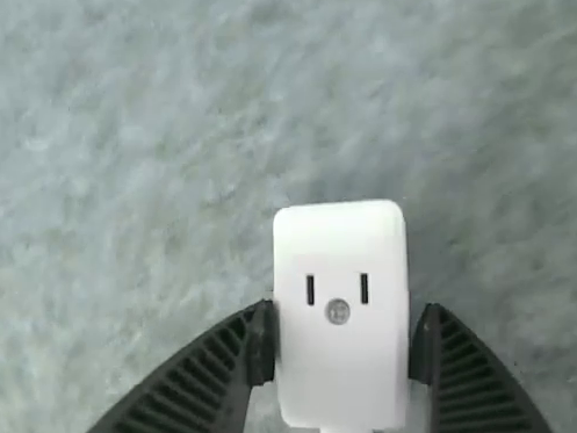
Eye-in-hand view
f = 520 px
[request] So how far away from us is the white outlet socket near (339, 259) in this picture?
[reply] 4.5 in
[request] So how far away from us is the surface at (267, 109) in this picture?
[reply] 5.9 in
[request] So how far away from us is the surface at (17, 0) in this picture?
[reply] 7.3 in
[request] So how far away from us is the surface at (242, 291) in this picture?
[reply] 5.6 in
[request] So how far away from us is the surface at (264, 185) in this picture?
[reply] 5.8 in
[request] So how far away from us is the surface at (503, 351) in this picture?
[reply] 4.8 in
